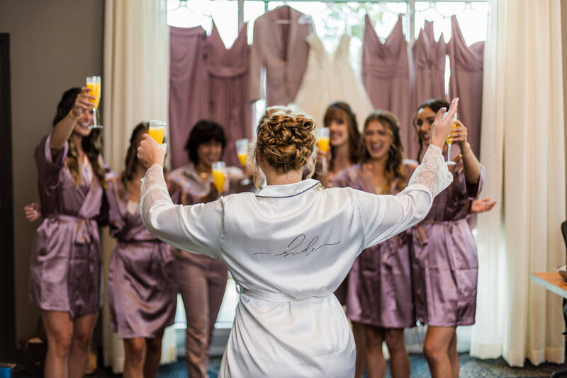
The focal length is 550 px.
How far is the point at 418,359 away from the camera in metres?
3.64

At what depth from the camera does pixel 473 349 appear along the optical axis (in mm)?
3658

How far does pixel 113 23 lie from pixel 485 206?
252 cm

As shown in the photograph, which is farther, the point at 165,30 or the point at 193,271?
the point at 165,30

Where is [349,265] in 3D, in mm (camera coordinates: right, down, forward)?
(194, 223, 1614)

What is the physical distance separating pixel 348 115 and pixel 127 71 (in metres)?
1.43

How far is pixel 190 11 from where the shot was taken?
12.3 feet

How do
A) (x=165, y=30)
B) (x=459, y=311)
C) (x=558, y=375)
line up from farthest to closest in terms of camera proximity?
(x=165, y=30), (x=558, y=375), (x=459, y=311)

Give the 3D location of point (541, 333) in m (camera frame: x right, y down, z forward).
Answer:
(1.67, 0.93, 3.56)

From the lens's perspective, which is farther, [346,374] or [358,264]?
[358,264]

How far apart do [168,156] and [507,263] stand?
2283 millimetres

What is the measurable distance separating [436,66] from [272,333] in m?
2.64

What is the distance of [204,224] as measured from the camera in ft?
4.85

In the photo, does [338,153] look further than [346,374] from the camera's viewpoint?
Yes

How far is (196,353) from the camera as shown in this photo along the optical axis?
2818mm

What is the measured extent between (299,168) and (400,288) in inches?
53.7

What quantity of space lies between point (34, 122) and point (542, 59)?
3.29 m

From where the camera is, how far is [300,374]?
1.51 meters

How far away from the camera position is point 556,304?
357 centimetres

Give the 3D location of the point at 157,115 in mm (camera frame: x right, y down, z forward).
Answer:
(-816, -476, 3574)

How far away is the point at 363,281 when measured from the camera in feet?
9.14

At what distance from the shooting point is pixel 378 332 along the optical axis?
280 cm

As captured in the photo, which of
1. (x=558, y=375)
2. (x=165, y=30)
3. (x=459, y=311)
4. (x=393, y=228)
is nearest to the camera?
(x=393, y=228)
